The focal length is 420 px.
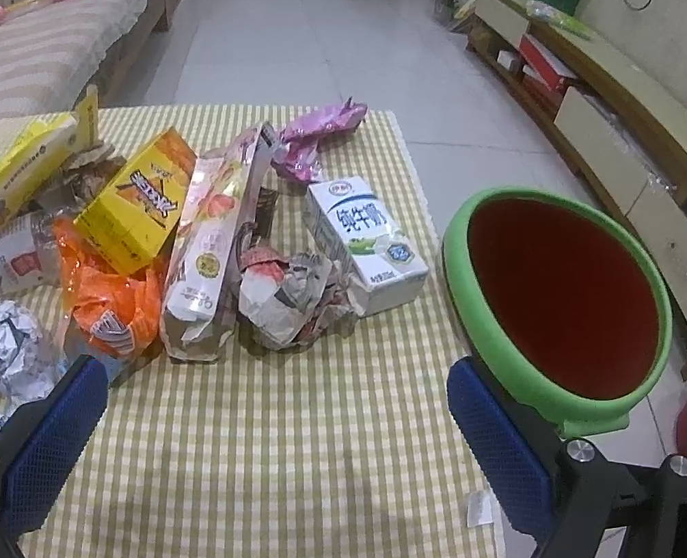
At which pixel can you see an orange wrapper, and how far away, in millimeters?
(106, 297), 228 millimeters

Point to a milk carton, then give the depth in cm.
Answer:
(366, 243), 30.9 cm

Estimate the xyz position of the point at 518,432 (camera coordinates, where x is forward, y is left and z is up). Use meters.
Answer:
(0.081, -0.038, -0.033)

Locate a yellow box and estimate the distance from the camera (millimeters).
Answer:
[141,202], 263 millimeters

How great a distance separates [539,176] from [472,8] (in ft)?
4.47

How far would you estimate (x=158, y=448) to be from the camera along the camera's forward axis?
0.753ft

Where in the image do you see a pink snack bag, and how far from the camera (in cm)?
[316,136], 40.5 cm

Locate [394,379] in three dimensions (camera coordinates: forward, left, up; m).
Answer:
(0.289, -0.037, -0.070)

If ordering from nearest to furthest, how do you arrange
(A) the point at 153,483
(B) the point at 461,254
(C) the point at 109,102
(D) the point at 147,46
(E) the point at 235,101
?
(A) the point at 153,483
(B) the point at 461,254
(C) the point at 109,102
(E) the point at 235,101
(D) the point at 147,46

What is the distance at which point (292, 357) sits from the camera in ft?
0.94

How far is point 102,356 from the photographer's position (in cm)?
22.4

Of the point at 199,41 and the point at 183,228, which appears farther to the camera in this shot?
the point at 199,41

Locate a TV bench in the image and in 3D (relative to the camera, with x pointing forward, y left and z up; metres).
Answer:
[619,113], at (1.063, -0.916, 0.494)

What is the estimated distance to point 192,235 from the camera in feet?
0.80

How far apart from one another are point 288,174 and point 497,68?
175.1 cm

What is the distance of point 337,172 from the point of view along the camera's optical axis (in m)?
0.42

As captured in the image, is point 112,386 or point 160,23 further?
point 160,23

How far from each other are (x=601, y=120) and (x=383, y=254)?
1.27 meters

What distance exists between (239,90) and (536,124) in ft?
3.90

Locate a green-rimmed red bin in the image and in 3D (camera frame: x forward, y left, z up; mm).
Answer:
(564, 297), at (458, -269, -27)

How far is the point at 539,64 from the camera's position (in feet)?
4.43

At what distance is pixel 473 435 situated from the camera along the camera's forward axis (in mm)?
99

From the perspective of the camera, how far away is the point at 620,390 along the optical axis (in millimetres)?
348
